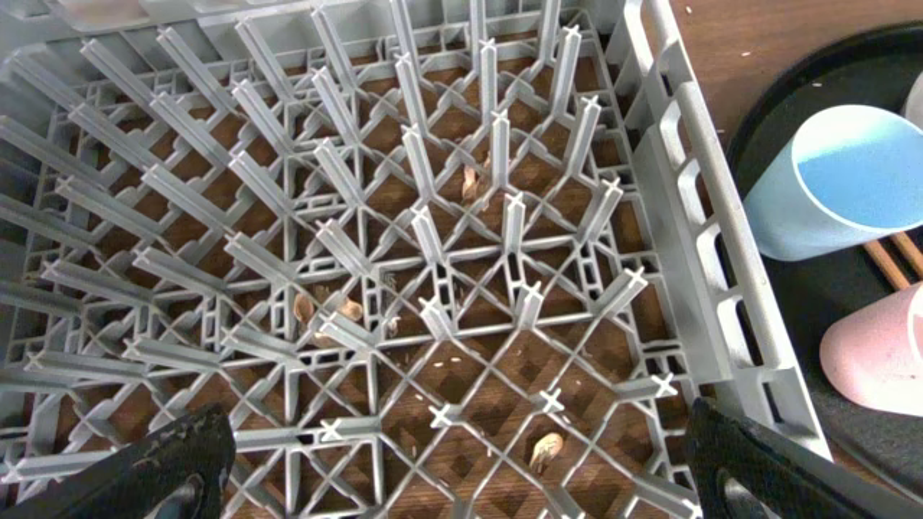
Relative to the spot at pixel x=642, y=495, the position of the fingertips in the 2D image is higher.
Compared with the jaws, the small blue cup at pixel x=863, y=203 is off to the right.
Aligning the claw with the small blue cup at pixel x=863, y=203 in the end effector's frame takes 24.4cm right and 2.1cm down.
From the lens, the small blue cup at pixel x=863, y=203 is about 28.2cm away.
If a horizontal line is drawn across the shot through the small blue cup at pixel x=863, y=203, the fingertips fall below it.
